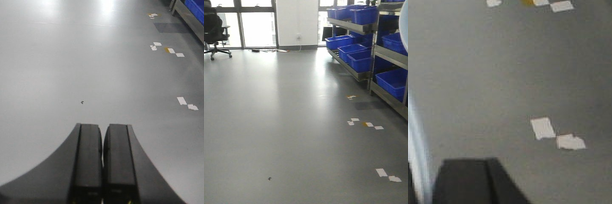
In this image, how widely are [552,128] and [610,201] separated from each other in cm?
24.8

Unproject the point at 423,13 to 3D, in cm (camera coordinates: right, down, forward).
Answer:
(-30.3, -31.4, 182.9)

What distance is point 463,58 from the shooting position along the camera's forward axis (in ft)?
5.40

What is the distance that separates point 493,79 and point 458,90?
4.42 inches

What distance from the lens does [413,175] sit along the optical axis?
10.8 cm

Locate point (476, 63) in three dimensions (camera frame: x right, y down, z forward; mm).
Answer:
(-101, -120, 1633)

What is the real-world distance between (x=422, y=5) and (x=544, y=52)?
0.50 metres

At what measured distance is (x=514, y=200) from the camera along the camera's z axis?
0.330ft

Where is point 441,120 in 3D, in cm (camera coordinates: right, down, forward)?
(-18.8, 5.3, 146.0)

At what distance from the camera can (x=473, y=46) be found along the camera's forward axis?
1692 mm

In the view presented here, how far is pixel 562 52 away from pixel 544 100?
0.717ft

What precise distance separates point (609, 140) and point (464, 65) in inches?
19.10

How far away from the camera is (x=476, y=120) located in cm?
146.1

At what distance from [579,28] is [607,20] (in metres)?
0.10

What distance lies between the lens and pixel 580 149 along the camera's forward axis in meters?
1.40

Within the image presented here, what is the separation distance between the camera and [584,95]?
1.53m

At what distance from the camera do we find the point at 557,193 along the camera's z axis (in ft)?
4.26

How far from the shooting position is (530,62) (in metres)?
1.64
